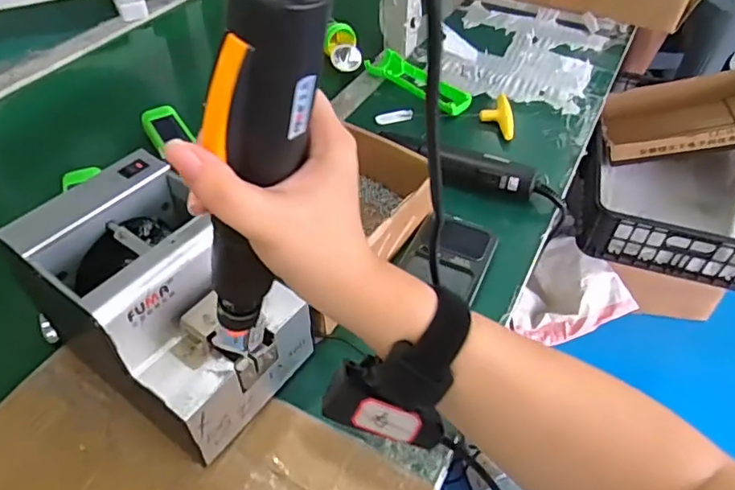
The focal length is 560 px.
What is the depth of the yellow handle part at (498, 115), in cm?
73.6
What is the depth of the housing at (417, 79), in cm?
78.4
